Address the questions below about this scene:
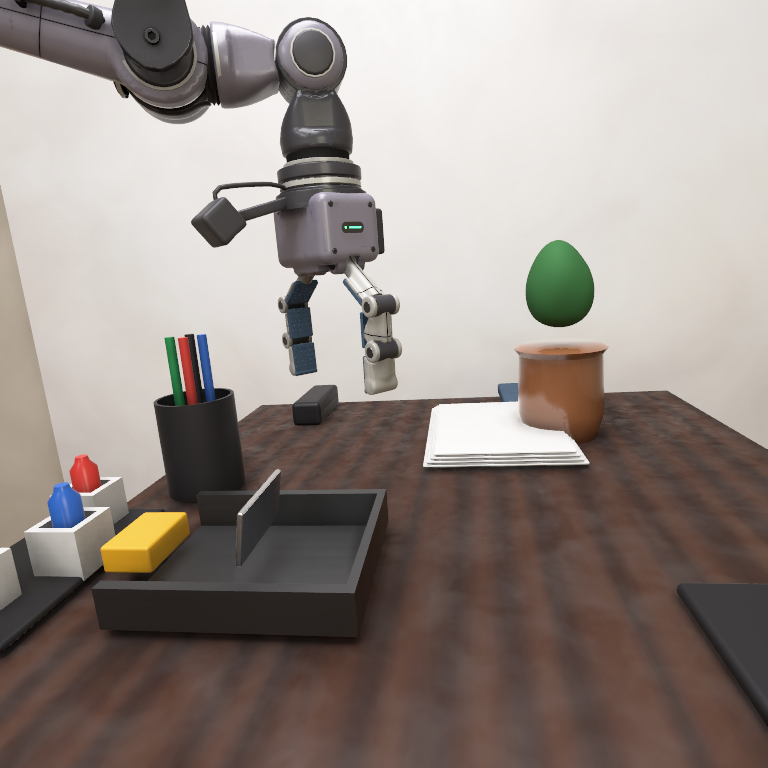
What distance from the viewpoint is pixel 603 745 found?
0.977 ft

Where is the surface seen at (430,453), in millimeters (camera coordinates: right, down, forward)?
(67, 99, 745)

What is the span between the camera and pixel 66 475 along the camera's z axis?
1.596m

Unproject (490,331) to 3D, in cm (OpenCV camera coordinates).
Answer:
(27.3, -13.4, 133.3)

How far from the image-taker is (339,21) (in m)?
1.221

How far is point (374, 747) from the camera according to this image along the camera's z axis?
307 mm

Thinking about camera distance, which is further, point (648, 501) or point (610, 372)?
point (610, 372)

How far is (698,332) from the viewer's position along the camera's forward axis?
1268 millimetres

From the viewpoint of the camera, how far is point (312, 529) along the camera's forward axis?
559 millimetres

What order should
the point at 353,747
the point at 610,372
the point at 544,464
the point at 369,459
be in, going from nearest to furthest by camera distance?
the point at 353,747 < the point at 544,464 < the point at 369,459 < the point at 610,372

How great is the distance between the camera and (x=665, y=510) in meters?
0.562

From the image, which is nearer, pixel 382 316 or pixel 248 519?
pixel 382 316

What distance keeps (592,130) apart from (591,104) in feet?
0.182

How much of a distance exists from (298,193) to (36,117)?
142.4 centimetres

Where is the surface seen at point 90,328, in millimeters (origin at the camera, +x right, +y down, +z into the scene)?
(-833, -157, 1477)

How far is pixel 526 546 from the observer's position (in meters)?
0.511

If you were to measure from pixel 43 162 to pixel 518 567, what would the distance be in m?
1.572

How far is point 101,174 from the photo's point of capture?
1.376 meters

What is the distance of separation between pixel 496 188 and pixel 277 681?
1.175 metres

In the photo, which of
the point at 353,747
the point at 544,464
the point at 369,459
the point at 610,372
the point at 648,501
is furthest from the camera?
the point at 610,372

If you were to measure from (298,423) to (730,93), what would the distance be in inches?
46.61

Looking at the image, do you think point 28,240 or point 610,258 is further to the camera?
point 28,240

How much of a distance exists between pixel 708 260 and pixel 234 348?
3.975ft
